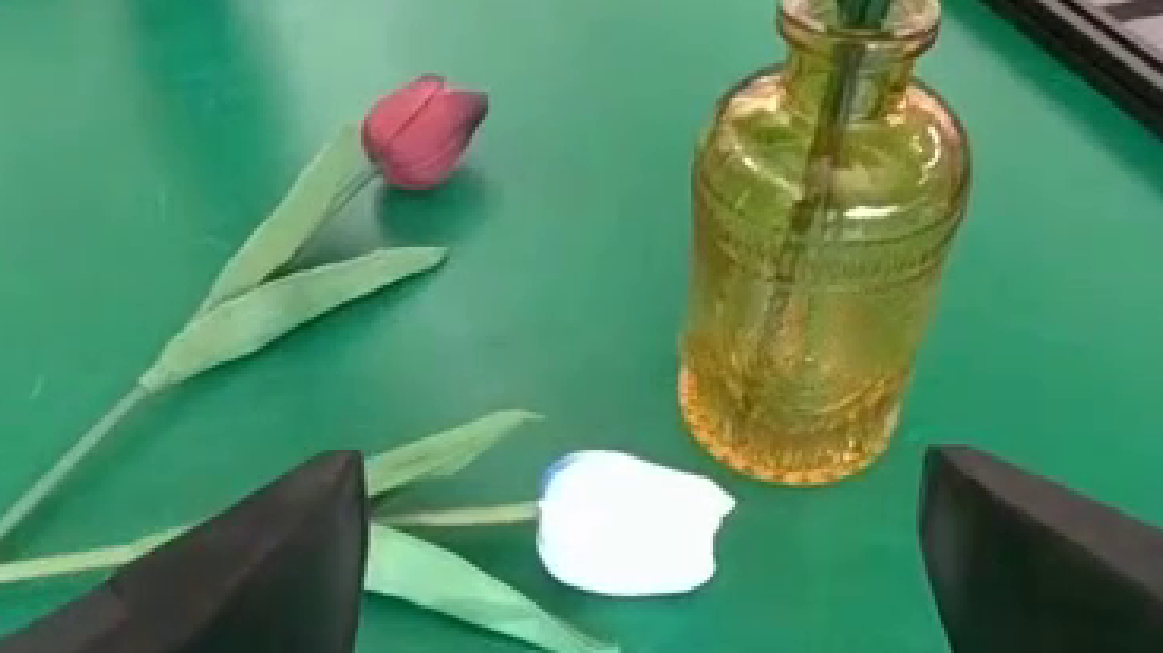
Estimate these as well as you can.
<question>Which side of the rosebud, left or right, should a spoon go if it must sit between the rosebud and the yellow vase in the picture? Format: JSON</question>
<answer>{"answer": "right"}</answer>
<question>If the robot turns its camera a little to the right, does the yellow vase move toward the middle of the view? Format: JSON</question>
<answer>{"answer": "yes"}</answer>
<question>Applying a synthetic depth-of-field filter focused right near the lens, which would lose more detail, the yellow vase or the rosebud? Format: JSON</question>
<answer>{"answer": "the rosebud"}</answer>
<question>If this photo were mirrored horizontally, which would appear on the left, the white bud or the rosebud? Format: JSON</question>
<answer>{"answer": "the white bud"}</answer>
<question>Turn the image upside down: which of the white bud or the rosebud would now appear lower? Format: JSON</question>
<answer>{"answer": "the rosebud"}</answer>
